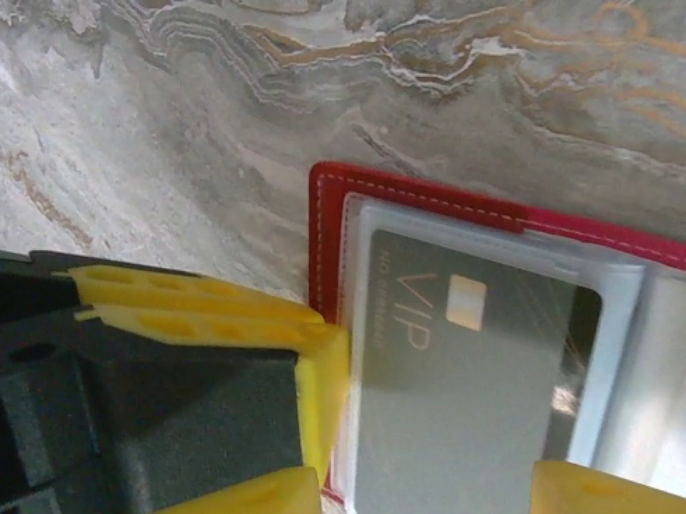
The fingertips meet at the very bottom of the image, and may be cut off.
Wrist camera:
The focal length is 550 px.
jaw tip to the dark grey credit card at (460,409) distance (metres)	0.036
